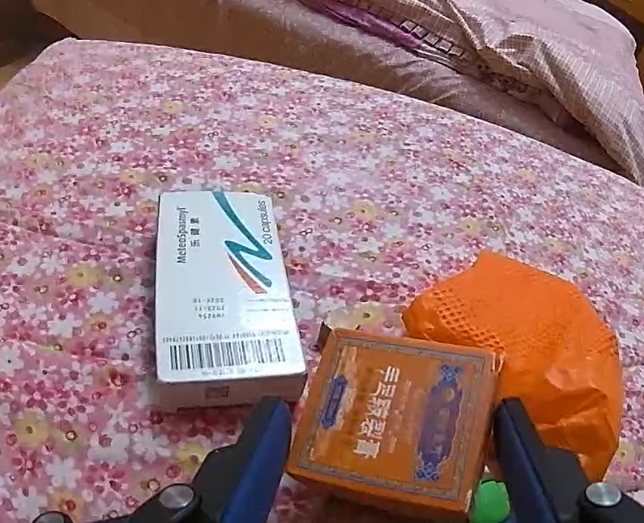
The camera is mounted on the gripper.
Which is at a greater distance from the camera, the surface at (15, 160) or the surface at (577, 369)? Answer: the surface at (15, 160)
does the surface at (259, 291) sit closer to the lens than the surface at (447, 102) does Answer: yes
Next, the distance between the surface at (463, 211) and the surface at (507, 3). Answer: 1.073 m
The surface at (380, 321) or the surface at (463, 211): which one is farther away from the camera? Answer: the surface at (463, 211)
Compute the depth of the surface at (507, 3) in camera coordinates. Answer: 1.014 m
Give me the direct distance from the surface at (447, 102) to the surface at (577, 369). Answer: 0.651 m
